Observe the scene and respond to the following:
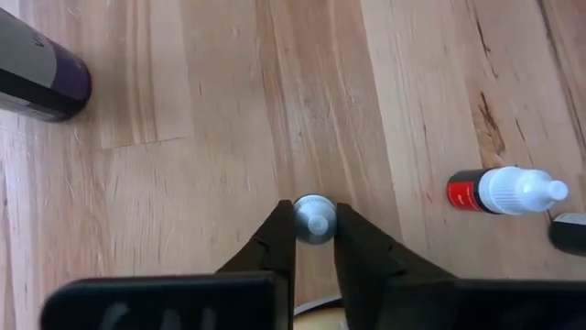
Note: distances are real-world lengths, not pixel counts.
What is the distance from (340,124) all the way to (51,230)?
14.0 centimetres

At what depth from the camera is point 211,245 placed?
0.133m

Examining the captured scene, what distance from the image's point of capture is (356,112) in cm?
14.0

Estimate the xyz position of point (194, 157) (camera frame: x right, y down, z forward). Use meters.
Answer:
(-0.047, -0.005, 0.137)

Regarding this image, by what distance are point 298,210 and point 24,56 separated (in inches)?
4.32

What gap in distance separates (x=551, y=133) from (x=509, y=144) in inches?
0.86

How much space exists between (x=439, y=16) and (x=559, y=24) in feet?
0.197

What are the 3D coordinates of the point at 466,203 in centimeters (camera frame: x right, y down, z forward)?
(7.2, 1.5, 12.4)

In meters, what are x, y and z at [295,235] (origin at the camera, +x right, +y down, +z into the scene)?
(0.000, 0.018, 0.078)

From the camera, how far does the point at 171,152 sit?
0.449ft

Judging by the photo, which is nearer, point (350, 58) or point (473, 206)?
point (473, 206)

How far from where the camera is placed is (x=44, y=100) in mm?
118

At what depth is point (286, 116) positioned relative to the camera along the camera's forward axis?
0.457 feet

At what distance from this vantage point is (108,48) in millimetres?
141

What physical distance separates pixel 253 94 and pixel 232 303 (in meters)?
0.117

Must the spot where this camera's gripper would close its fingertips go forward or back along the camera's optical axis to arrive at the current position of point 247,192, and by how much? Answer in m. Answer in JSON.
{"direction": "forward", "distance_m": 0.026}

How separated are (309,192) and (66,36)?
0.454 ft

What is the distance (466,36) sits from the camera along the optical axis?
14.5 cm

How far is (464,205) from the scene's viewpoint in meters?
0.127

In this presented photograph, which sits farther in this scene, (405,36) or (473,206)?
(405,36)

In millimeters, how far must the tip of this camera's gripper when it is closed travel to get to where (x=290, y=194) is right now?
30

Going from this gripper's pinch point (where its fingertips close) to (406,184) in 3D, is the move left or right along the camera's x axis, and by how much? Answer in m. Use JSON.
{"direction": "right", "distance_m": 0.042}

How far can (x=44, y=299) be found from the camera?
0.130 m

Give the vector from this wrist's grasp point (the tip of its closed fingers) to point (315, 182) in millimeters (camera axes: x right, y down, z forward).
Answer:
(-1, -12, 27)
